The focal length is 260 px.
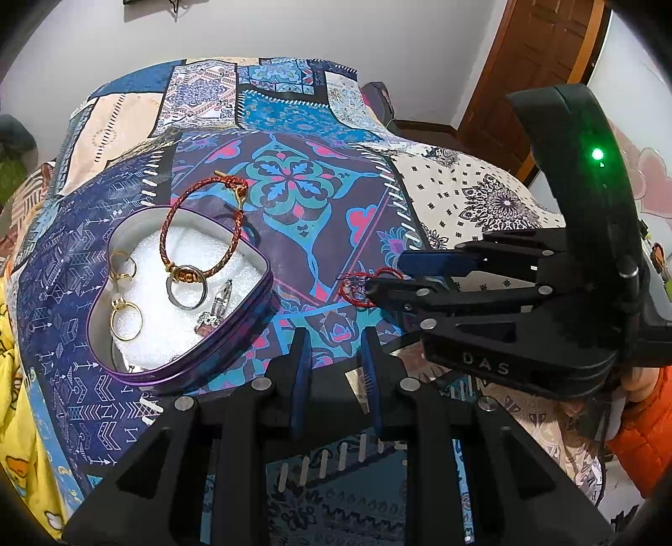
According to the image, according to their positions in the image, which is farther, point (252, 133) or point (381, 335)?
point (252, 133)

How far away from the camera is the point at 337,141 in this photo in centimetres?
25.3

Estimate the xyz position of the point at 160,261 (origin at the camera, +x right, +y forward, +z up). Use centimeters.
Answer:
(-9.2, 11.2, 0.5)

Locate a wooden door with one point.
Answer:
[542, 63]

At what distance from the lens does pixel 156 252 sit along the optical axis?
0.114 meters

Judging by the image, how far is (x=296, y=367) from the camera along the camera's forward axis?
90 millimetres

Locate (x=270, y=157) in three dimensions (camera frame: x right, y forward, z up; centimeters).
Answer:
(-5.6, 19.5, 9.4)

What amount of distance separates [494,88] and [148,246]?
2.180 m

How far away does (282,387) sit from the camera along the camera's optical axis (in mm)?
78

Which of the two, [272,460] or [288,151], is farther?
[288,151]

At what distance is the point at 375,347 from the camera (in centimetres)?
10.0

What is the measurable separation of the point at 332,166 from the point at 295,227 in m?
0.075

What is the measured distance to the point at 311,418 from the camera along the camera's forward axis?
0.365ft

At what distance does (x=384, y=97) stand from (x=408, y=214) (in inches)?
55.82

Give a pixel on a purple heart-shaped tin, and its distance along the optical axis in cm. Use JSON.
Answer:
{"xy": [251, 325], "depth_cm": 12.8}

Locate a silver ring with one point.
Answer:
(187, 291)

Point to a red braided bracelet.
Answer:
(201, 227)

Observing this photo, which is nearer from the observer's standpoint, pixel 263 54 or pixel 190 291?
pixel 190 291

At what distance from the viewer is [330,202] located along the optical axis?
0.188 m

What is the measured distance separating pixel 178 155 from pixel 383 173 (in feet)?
0.605

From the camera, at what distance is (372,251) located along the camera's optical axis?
0.186 meters
